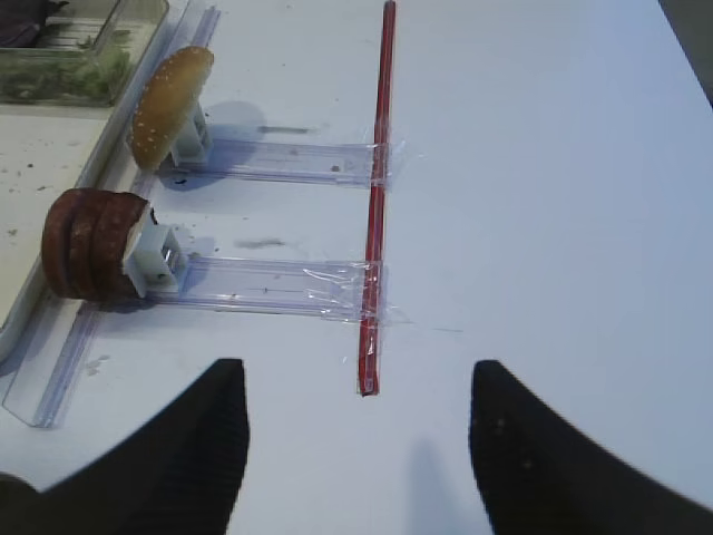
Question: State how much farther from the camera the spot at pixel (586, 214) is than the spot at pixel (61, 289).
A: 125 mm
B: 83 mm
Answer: B

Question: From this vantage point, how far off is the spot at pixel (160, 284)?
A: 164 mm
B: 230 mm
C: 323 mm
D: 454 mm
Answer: C

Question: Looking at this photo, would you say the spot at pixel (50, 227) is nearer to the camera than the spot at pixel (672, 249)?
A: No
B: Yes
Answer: B

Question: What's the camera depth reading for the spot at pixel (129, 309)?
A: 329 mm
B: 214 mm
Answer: A

